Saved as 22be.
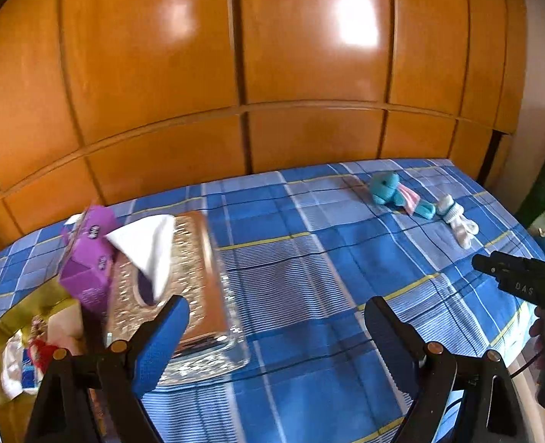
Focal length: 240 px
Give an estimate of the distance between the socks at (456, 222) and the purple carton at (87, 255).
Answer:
The estimated distance from the purple carton at (87, 255) to the socks at (456, 222) is 60.8 centimetres.
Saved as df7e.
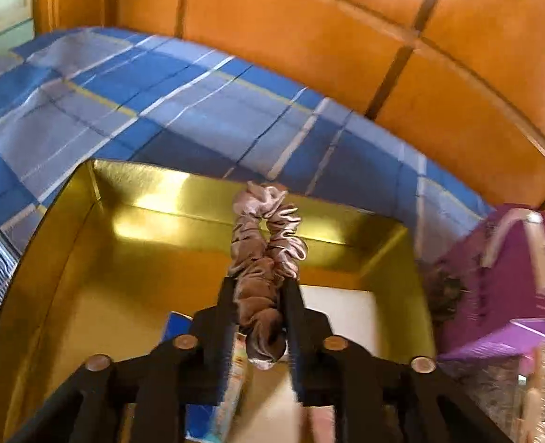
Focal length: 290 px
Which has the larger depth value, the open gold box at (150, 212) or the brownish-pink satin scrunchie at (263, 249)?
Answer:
Of the open gold box at (150, 212) and the brownish-pink satin scrunchie at (263, 249), the one with the larger depth is the open gold box.
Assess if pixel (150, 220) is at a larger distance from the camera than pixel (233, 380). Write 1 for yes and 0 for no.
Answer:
1
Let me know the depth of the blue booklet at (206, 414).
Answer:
Along the camera's viewing axis, the blue booklet at (206, 414) is 13.3 centimetres out.
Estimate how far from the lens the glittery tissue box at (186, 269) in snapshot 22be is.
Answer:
Looking through the camera, the glittery tissue box at (186, 269) in snapshot 22be is about 19.7 centimetres away.
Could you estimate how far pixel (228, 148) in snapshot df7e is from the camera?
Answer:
The z-distance from the camera to pixel (228, 148) in snapshot df7e is 30.0 centimetres.
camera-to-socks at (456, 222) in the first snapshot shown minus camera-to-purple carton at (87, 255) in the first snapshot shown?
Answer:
Taking the purple carton at (87, 255) in the first snapshot shown as the reference, the socks at (456, 222) in the first snapshot shown is farther away by 19.5 centimetres.
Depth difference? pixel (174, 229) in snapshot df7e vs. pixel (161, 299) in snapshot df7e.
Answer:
Relative to the camera, pixel (174, 229) in snapshot df7e is deeper than pixel (161, 299) in snapshot df7e by 3.5 centimetres.
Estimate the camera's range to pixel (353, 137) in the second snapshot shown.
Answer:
Relative to the camera, pixel (353, 137) in the second snapshot shown sits at a depth of 37.2 centimetres.
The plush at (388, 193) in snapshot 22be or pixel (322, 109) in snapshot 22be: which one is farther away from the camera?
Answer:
Seen from the camera, of the plush at (388, 193) in snapshot 22be and pixel (322, 109) in snapshot 22be the further one is pixel (322, 109) in snapshot 22be.
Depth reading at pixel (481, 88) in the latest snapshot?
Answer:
The camera is separated from pixel (481, 88) in the latest snapshot by 31.4 centimetres.
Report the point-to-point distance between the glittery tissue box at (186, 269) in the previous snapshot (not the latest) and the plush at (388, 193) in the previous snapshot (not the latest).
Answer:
The 3D distance between the glittery tissue box at (186, 269) in the previous snapshot (not the latest) and the plush at (388, 193) in the previous snapshot (not the latest) comes to 39.6 centimetres.
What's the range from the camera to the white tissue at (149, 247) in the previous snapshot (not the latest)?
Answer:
Along the camera's viewing axis, the white tissue at (149, 247) in the previous snapshot (not the latest) is 19.9 centimetres out.
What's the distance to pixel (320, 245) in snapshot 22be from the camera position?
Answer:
Measured from the camera, pixel (320, 245) in snapshot 22be is 37.0 centimetres away.
